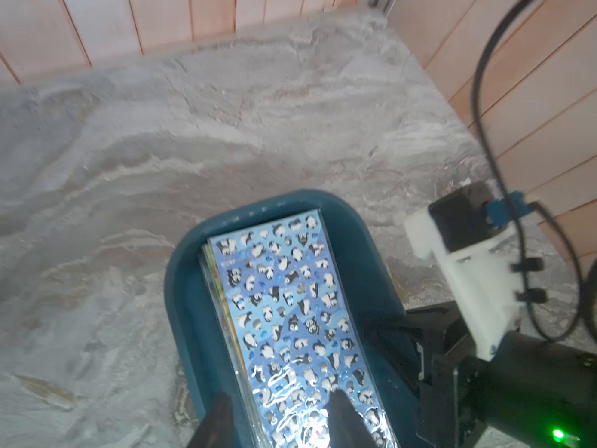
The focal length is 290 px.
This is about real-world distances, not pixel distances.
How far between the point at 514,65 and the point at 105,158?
0.535 metres

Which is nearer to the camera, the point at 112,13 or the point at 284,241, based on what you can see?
the point at 284,241

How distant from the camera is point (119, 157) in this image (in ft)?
0.970

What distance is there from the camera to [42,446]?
0.200 metres

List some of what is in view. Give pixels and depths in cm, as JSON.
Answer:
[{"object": "storage box", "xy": [184, 289], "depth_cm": 21.0}, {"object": "stickers", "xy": [286, 315], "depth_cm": 22.1}]

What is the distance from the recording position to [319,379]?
21.8 centimetres

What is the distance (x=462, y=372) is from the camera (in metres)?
0.167

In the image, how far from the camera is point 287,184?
0.341m

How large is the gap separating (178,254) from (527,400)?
0.727 ft

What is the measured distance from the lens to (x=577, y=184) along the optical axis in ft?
1.410

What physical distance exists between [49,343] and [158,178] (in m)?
0.168

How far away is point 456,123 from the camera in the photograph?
0.463 meters

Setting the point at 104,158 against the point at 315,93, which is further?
the point at 315,93

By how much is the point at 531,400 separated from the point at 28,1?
1.601 ft

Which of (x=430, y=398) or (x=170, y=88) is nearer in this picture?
(x=430, y=398)

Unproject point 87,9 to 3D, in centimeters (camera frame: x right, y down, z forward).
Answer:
(-22.3, -21.1, 30.2)

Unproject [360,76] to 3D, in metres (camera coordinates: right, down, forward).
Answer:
(0.089, -0.200, 0.440)

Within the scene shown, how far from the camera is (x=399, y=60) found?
1.568 ft
